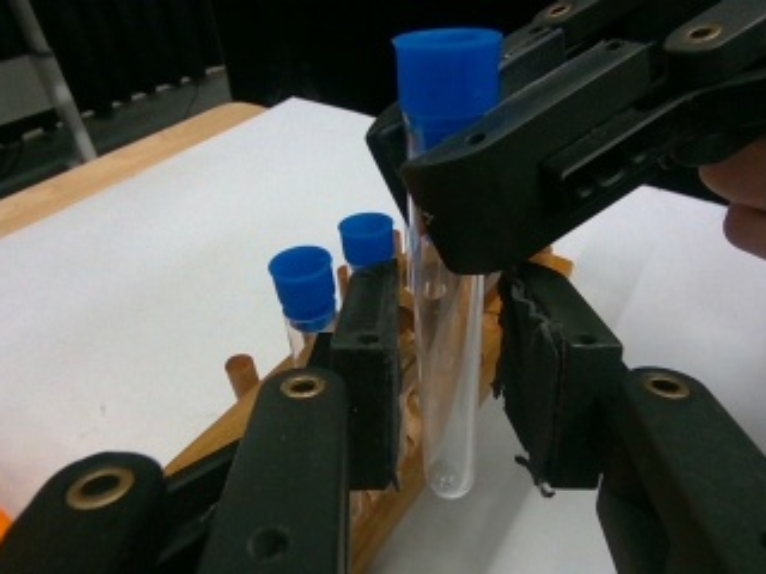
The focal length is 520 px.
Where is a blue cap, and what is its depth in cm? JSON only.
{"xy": [300, 266], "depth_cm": 13.5}
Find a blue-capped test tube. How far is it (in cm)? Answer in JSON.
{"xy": [448, 58], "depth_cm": 6.3}
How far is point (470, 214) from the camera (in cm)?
7.0
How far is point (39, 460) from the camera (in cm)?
23.2
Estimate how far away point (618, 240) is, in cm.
35.8
